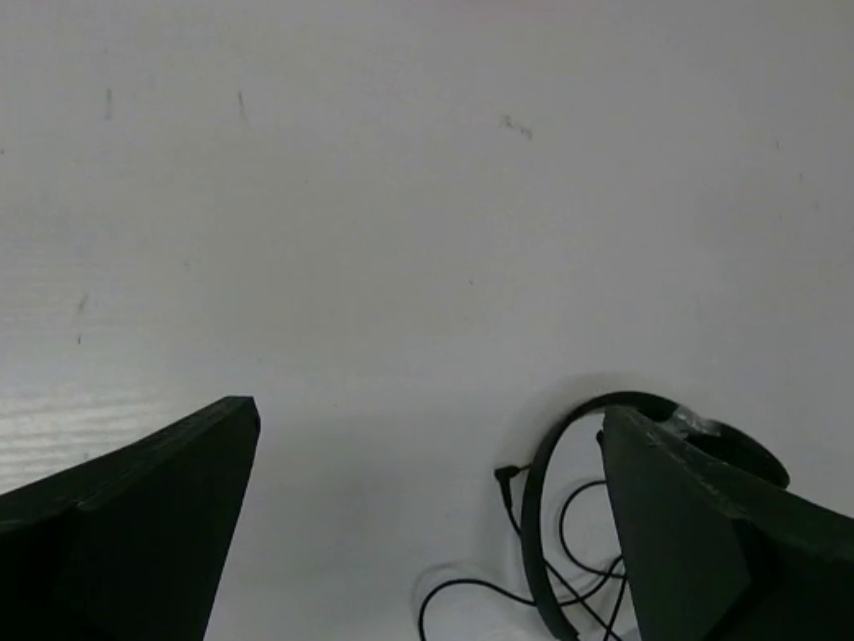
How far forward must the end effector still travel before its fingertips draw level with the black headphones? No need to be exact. 126 millimetres
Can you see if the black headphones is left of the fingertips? nope
